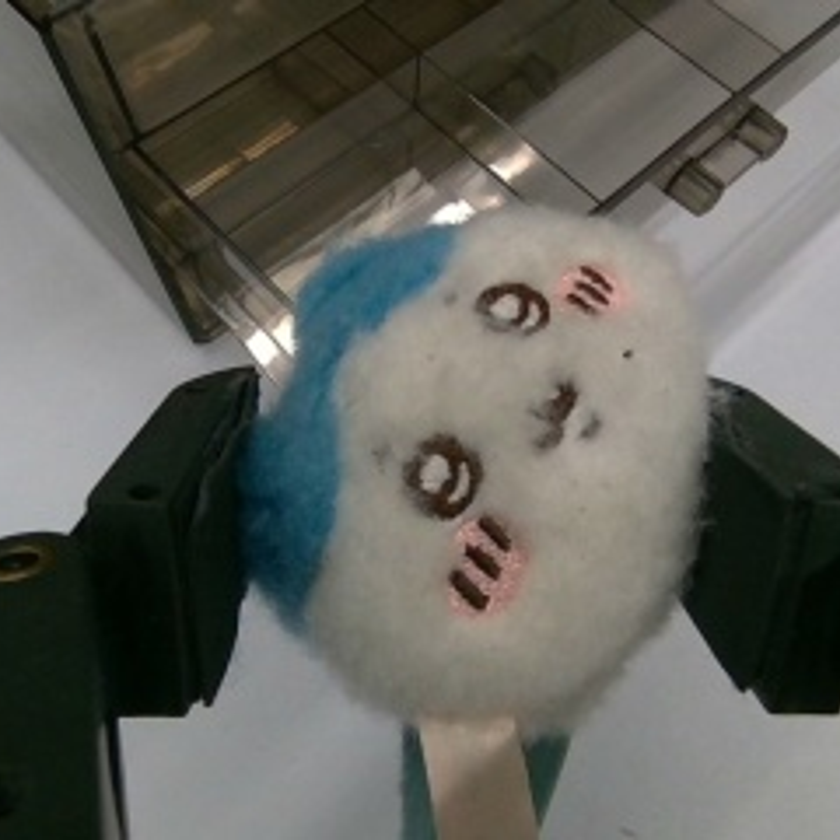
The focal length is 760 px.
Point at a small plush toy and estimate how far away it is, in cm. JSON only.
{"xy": [474, 449], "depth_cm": 6.9}
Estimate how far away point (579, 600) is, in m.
0.068
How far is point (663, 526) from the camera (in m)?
0.072
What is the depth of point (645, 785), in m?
0.167
